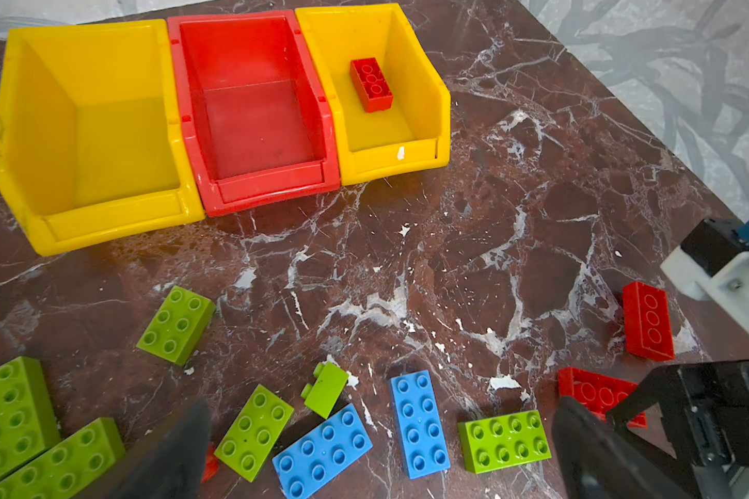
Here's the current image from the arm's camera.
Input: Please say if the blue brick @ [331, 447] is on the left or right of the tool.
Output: Left
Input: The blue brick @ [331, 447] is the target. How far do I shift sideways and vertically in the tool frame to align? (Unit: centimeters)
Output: Left 3.2 centimeters, down 15.7 centimeters
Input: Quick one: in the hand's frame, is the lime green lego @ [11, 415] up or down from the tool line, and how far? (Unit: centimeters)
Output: Down 12.0 centimeters
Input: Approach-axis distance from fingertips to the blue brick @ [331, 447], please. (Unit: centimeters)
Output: 9.2 centimeters
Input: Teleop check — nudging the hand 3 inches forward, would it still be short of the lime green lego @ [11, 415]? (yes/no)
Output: Yes
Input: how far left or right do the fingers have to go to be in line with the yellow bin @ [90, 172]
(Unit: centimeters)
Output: Left 26.9 centimeters
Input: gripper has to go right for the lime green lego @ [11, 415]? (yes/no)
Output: No
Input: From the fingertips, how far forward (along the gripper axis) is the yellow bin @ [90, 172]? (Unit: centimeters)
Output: 25.5 centimeters
